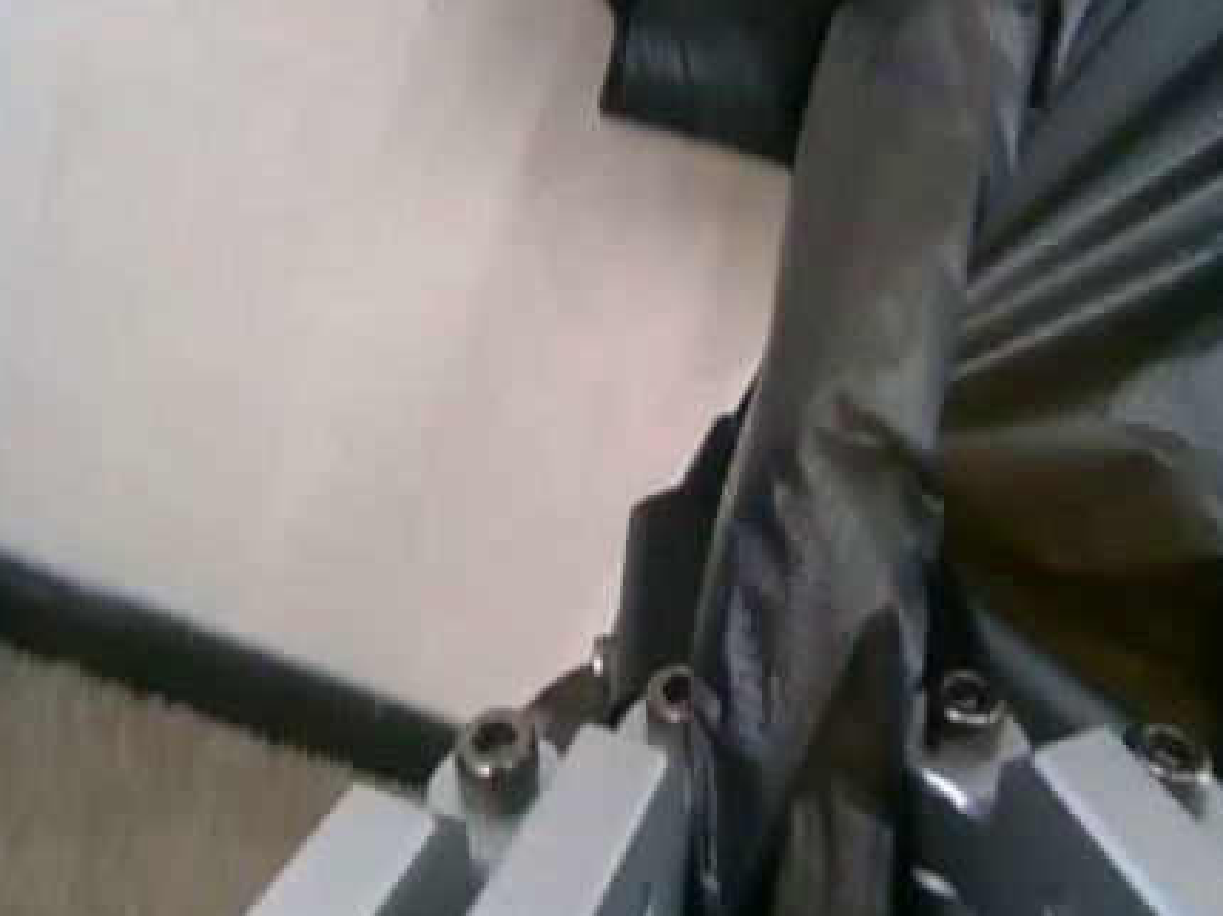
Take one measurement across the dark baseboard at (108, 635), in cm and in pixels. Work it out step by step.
Actual span ~ 4.0 cm
Endpoints: (96, 672), (121, 600)
Span in pixels = sqrt((121 - 96)**2 + (672 - 600)**2) = 76 px
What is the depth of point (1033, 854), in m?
0.082
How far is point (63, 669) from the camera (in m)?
0.489
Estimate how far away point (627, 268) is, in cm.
40.4
